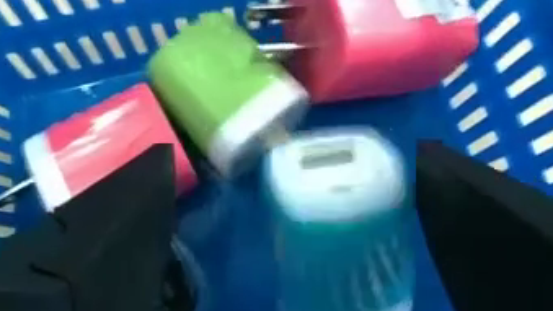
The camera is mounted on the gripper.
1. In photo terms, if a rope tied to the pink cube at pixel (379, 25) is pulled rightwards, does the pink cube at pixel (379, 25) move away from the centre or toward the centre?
away from the centre
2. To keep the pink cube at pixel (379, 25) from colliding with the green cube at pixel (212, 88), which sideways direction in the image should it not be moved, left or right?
left
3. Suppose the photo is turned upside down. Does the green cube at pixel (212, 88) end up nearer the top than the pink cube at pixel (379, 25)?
yes
